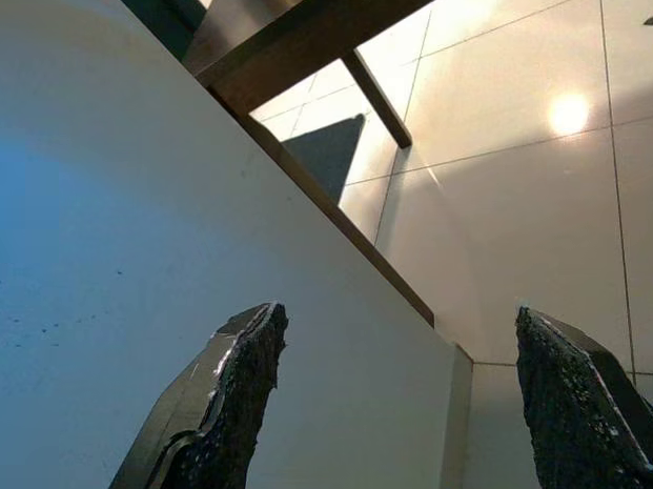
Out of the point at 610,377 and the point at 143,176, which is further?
the point at 143,176

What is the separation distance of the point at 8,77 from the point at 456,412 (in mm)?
766

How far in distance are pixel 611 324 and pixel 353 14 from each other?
0.653 m

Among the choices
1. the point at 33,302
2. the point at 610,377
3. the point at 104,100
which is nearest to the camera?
the point at 610,377

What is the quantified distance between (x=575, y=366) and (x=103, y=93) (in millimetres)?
348

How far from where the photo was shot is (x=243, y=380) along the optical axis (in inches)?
3.41

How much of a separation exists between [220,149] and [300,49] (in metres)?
0.158

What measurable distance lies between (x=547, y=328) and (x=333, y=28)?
0.431m

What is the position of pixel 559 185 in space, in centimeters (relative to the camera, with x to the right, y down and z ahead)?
(49.3, -12.5, 88.4)

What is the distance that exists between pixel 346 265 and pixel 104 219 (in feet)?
0.985

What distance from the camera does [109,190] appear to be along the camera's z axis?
309 millimetres

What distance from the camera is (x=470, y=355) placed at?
81.0 cm

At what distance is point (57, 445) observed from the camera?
0.256 m

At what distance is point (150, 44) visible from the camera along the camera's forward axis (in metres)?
0.356

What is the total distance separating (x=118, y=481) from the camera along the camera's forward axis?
0.066m

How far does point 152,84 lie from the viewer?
13.89 inches

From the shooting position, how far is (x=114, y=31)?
33.2 cm

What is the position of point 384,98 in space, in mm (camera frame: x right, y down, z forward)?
(153, -388, 1120)

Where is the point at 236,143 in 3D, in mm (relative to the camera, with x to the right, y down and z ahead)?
(-88, -99, 415)

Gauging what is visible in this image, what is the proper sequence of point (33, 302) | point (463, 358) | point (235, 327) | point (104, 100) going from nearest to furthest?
point (235, 327), point (33, 302), point (104, 100), point (463, 358)

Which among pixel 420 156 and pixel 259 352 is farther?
pixel 420 156

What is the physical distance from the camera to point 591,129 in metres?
0.911

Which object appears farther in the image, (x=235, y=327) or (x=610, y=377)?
(x=235, y=327)
